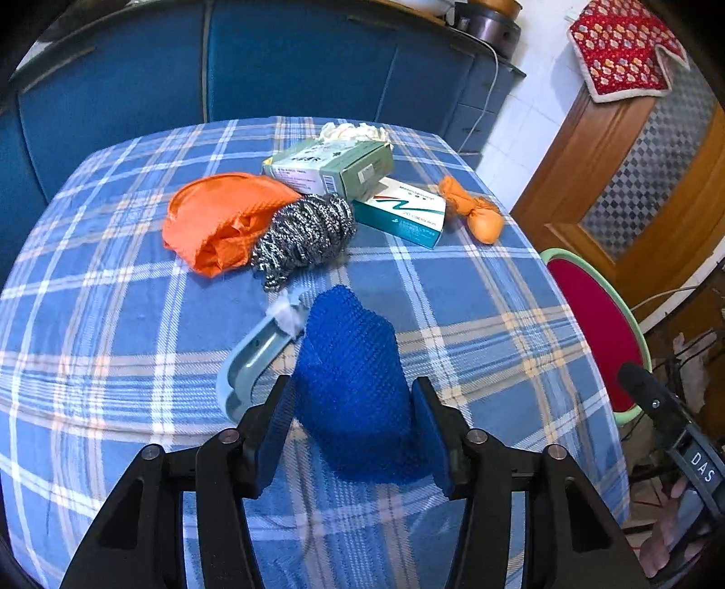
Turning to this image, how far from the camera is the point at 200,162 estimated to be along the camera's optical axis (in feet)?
0.74

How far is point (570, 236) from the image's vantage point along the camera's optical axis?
3.122 feet

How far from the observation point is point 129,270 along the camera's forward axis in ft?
0.48

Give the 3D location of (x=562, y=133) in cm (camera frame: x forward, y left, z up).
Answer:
(75.2, -86.4, 73.6)

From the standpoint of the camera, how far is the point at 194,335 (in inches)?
5.28

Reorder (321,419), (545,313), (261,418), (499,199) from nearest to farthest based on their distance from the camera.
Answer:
(261,418), (321,419), (545,313), (499,199)

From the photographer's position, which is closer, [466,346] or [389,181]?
[466,346]

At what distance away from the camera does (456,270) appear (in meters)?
0.20

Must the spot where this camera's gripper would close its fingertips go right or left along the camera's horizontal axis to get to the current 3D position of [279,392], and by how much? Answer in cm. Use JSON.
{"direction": "left", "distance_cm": 2.9}

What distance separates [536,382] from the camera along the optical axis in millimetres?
155

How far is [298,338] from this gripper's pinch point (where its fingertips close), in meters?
0.04

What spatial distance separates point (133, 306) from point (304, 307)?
112mm

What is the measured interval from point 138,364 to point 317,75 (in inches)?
25.68

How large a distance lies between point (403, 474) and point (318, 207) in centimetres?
14.0

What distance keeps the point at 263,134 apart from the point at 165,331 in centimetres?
26.2

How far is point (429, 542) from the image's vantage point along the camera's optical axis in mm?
97

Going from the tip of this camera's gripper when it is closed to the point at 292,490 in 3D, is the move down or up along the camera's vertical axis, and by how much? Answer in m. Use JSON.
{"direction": "down", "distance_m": 0.045}

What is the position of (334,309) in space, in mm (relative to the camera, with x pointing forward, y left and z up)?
(122, 9, 0)

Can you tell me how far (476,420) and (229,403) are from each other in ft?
0.41

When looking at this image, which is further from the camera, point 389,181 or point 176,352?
point 389,181

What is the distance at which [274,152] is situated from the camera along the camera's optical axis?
25.0 centimetres

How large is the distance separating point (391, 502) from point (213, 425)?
91 millimetres

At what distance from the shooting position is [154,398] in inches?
4.34

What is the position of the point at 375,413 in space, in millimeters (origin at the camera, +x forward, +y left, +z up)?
(102, -7, -40)

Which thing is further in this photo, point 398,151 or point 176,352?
point 398,151

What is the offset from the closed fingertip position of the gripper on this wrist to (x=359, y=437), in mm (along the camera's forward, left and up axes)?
(-30, -1, -15)

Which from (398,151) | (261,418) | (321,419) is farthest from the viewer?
(398,151)
